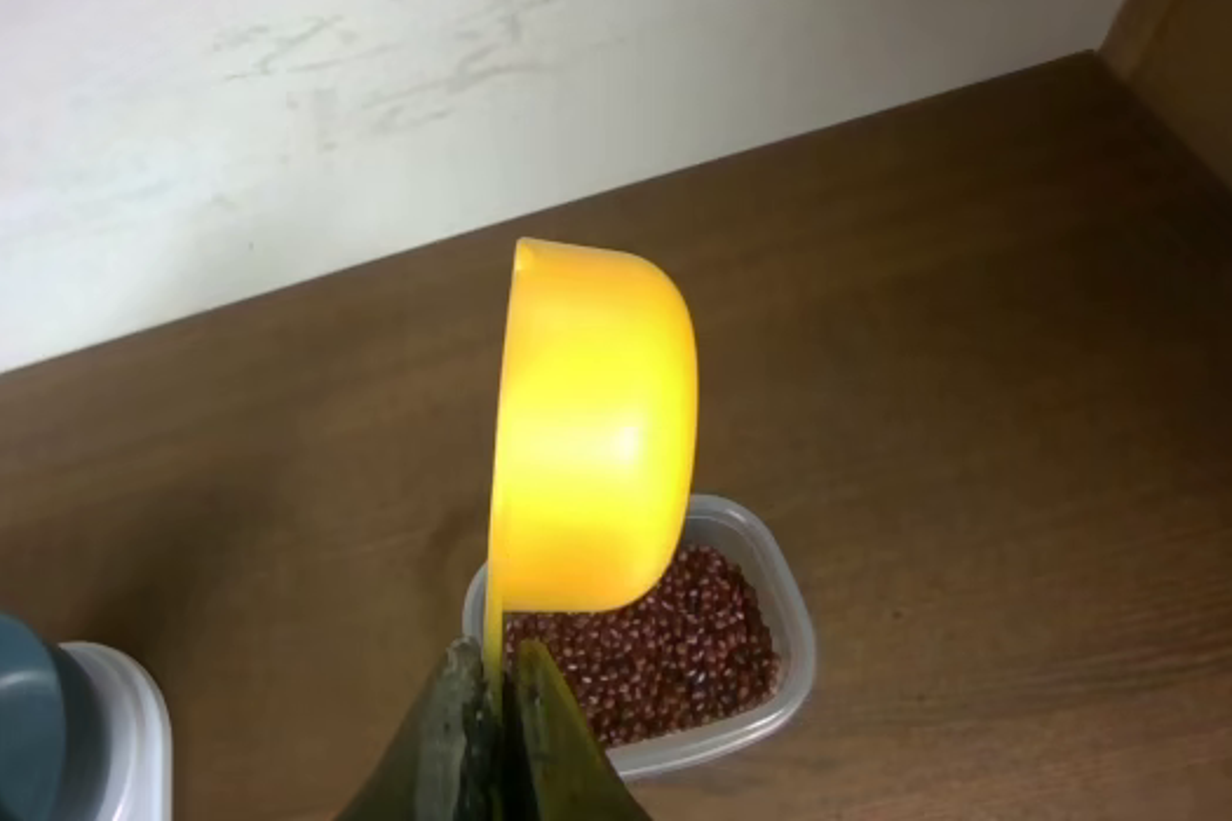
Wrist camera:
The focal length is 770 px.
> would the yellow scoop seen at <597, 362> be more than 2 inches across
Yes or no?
No
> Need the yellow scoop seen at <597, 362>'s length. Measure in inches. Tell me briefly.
Measured along its longest side, the yellow scoop seen at <597, 362> is about 2.0 inches.
